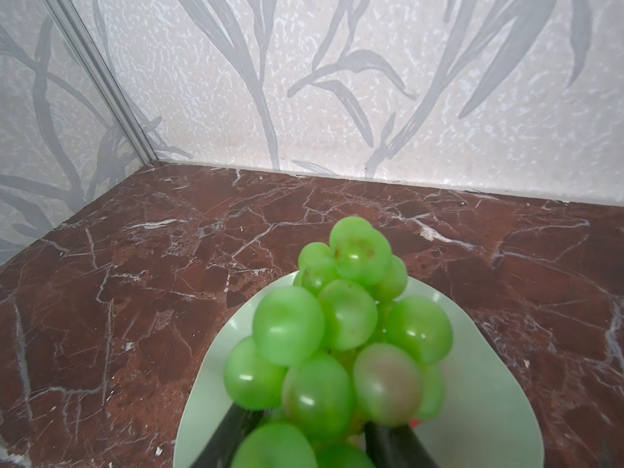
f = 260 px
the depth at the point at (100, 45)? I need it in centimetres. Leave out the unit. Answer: 55.5
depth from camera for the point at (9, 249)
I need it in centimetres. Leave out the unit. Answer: 50.8
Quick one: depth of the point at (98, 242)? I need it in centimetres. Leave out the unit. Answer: 46.0
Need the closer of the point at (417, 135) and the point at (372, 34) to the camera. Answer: point at (372, 34)
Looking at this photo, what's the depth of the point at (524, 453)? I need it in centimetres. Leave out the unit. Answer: 14.9
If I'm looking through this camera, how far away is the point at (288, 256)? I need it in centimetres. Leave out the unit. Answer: 36.6
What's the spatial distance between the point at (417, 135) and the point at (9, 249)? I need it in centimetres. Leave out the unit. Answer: 78.4
